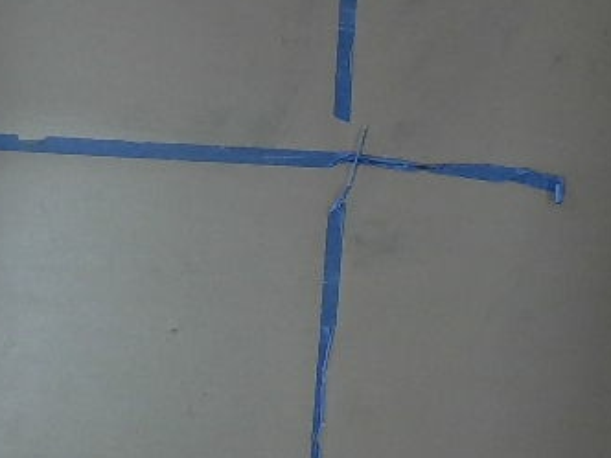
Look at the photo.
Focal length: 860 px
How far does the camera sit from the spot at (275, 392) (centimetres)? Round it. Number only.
53

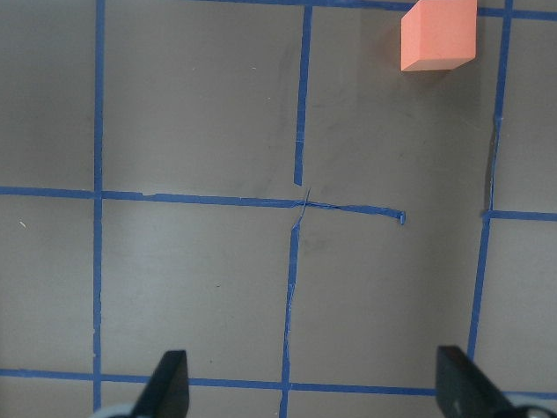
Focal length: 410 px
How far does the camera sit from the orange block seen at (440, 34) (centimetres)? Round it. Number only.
42

